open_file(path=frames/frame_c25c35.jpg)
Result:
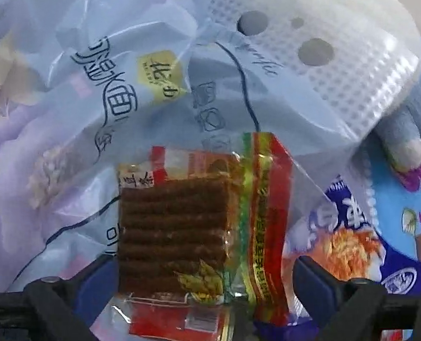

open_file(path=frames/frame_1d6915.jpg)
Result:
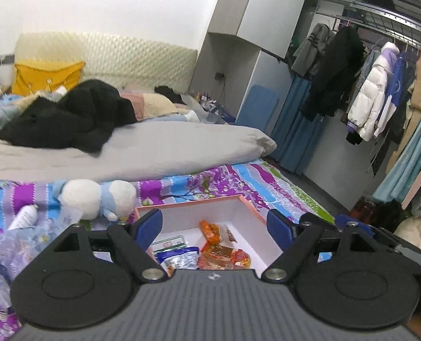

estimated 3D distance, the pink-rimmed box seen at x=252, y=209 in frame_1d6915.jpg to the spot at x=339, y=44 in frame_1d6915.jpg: 1404mm
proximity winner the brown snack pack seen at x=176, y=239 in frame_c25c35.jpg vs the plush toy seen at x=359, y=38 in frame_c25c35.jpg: The brown snack pack
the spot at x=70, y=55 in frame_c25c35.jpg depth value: 125mm
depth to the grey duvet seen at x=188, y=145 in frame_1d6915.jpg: 970mm
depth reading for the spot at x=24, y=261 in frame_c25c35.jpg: 118mm
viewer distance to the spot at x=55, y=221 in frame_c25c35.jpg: 130mm
